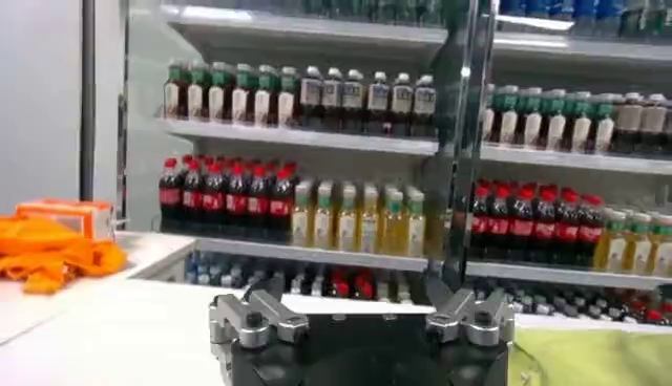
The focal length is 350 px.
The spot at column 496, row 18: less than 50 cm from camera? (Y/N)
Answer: N
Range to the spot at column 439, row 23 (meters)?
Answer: It's roughly 1.138 m from the lens.
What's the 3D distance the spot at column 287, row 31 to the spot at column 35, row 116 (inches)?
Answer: 56.0 in or so.
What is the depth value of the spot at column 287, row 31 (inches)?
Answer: Looks like 44.2 in.
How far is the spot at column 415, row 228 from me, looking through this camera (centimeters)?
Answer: Roughly 107.8 cm.
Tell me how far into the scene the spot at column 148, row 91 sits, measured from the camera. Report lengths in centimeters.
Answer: Around 145.3 cm.
